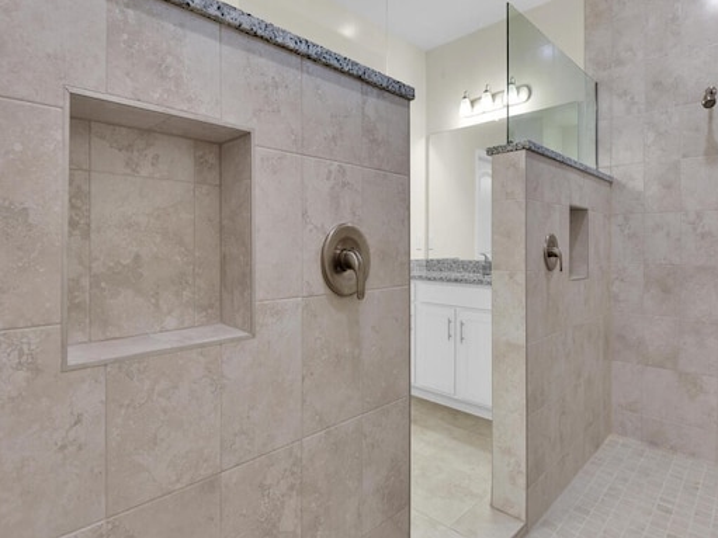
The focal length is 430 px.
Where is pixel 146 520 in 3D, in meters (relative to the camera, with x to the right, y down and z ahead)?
(-0.36, 0.42, 0.76)

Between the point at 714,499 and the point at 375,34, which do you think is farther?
the point at 714,499

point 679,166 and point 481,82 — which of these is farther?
point 481,82

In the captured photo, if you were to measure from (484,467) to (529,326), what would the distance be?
929 mm

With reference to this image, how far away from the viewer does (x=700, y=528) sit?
1.76m

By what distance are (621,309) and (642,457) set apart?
31.6 inches

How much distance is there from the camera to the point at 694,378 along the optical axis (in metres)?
2.34

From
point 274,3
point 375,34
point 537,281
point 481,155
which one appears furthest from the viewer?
point 481,155

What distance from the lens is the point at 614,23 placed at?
8.21 feet

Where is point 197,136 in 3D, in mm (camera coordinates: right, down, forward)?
(-328, -270, 877)

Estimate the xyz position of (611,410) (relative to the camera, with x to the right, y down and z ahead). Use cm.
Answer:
(153, 85, 261)

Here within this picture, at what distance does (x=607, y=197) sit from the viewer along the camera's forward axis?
8.20ft

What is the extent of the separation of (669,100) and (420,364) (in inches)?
84.7

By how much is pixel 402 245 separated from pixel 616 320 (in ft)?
6.67

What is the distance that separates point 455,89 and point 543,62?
4.39 feet

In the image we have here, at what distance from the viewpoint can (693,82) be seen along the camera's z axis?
88.5 inches

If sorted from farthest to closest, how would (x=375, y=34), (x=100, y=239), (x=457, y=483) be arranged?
(x=457, y=483) → (x=375, y=34) → (x=100, y=239)

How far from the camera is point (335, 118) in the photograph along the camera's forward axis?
101 cm

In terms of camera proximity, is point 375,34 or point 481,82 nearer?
point 375,34

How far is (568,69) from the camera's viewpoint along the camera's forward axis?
231 cm

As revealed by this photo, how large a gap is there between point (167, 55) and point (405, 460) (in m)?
1.14

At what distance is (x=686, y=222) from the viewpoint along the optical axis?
2309mm

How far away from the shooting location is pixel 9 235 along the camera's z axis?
0.60m
